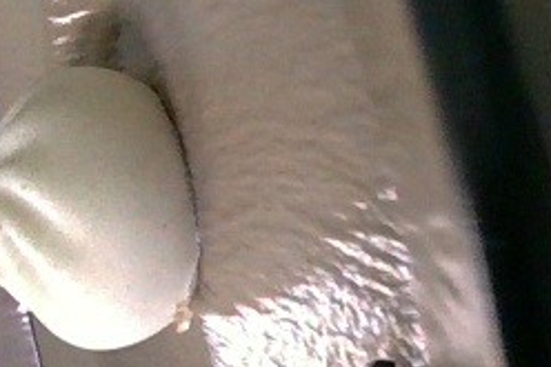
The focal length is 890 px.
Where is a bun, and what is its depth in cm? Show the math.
Pixel: (87, 210)
Opposite edges: (62, 69), (99, 347)
Size in the image = √((99 − 62)² + (347 − 69)²) = 280 px
Real size ≈ 5.2 cm
Distance from the camera = focal length × real size / size in the image = 890 × 5.2 / 280 = 16.5 cm
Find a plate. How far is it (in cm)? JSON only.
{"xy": [278, 85], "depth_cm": 12.7}
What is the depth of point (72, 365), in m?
0.23
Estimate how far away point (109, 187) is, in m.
0.15
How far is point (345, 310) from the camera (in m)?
0.12
